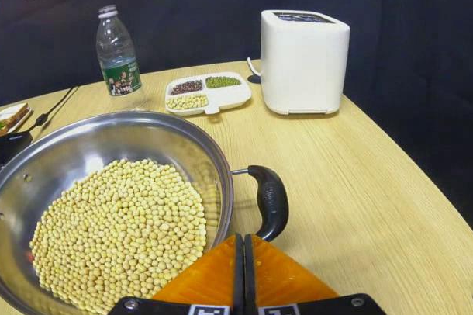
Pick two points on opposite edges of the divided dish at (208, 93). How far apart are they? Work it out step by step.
Actual size ≈ 15.7 cm
Edge pixels: (164, 99), (250, 90)
Size in pixels = √((250 - 164)² + (99 - 90)²) = 86 px
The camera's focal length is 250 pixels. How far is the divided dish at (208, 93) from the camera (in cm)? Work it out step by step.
Depth = focal length · actual size / size in pixels = 250 · 15.7 / 86 = 45.6 cm
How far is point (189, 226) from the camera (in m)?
0.208
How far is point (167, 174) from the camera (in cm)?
26.6
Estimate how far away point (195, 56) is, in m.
0.680
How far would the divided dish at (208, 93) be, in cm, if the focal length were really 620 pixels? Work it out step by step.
Depth = focal length · actual size / size in pixels = 620 · 15.7 / 86 = 113.2 cm
